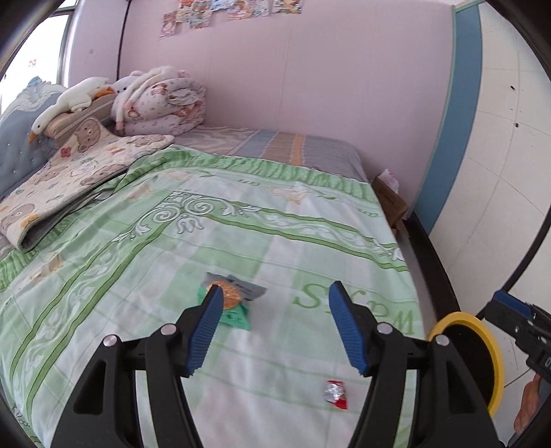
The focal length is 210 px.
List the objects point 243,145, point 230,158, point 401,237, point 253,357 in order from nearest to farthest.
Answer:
point 253,357 → point 230,158 → point 243,145 → point 401,237

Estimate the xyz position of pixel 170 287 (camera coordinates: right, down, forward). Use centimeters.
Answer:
(-16.5, 8.2, 29.5)

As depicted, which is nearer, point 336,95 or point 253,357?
point 253,357

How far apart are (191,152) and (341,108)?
1.063m

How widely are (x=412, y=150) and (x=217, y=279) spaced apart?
1.627m

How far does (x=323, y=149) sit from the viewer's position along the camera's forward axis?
3.642ft

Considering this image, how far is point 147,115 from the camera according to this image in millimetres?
974

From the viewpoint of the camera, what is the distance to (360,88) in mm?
1113

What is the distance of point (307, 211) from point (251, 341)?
0.351 m

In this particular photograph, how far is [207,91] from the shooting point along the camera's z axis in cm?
133.2

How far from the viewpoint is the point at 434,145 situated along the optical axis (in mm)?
1164

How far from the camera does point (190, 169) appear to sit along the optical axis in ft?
2.247

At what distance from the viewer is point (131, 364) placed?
56 mm

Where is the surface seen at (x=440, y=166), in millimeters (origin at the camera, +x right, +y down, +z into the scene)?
(1157, -478, 1099)

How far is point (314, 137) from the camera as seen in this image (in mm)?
1346

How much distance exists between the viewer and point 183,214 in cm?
45.5

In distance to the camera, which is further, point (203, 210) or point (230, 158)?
point (230, 158)

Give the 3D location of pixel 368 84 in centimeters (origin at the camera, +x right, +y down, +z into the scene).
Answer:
(63.7, -102.4, 107.7)

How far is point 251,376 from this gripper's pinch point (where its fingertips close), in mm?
152

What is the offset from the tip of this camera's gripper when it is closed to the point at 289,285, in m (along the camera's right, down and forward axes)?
(0.022, 0.046, 0.197)

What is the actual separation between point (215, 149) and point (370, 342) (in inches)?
40.45

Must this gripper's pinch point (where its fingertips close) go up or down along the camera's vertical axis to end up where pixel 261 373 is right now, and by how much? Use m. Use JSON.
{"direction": "down", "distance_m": 0.128}

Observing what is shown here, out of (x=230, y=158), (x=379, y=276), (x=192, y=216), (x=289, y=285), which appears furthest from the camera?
(x=230, y=158)

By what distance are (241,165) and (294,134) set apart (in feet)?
2.626

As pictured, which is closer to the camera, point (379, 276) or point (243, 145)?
point (379, 276)

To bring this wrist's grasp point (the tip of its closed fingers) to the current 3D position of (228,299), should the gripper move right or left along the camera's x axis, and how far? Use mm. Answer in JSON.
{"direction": "left", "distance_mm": 59}

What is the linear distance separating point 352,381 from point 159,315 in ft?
0.894
